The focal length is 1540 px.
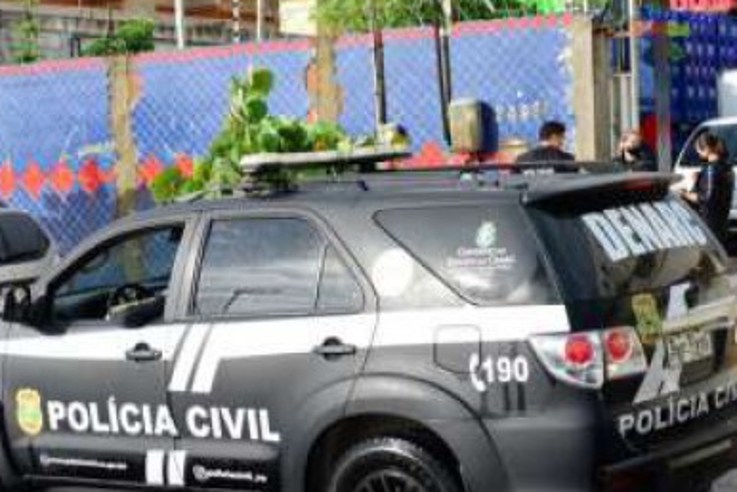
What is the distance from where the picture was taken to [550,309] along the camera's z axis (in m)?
5.67

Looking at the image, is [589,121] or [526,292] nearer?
[526,292]

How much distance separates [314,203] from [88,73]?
13.2 meters

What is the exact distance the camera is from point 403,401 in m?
5.90

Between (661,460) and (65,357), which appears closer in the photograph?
(661,460)

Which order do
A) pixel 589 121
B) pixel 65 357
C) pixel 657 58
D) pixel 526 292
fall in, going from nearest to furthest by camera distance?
pixel 526 292 → pixel 65 357 → pixel 657 58 → pixel 589 121

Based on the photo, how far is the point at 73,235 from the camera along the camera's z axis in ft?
63.7

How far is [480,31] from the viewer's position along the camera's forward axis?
53.4ft

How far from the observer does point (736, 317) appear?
6506 mm

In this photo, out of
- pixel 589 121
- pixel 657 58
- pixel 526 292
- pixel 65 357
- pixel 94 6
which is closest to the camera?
pixel 526 292

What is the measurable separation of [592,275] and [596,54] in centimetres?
1036

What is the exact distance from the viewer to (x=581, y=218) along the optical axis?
6.00 metres

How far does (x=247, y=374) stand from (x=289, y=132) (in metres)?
6.90

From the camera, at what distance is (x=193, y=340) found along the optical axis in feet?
21.6

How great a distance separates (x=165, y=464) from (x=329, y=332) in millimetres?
1037

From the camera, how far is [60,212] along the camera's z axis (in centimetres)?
1955

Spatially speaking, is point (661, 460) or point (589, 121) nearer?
point (661, 460)

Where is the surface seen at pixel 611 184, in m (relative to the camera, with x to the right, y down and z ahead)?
(0.98, -0.25, 6.17)

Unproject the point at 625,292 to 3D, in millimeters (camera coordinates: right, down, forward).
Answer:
(979, 178, 5859)

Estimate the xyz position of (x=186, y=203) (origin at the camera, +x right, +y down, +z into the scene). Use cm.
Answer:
(-82, -19, 696)

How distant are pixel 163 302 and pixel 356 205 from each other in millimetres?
1062

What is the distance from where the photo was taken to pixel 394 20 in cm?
4062

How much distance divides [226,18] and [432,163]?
37747mm
